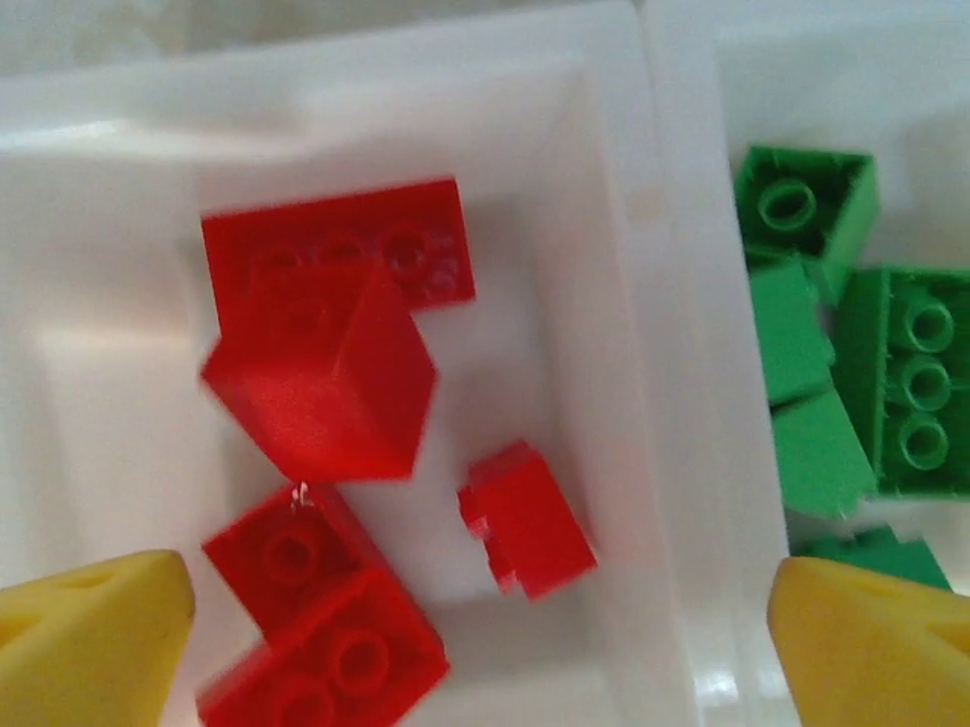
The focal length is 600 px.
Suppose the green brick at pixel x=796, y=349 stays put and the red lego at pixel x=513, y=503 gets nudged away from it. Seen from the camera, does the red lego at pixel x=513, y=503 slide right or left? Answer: left
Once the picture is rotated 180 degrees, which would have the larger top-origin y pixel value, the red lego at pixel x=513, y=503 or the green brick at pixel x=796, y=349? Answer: the green brick
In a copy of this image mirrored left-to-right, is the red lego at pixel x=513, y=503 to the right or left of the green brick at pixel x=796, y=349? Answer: right
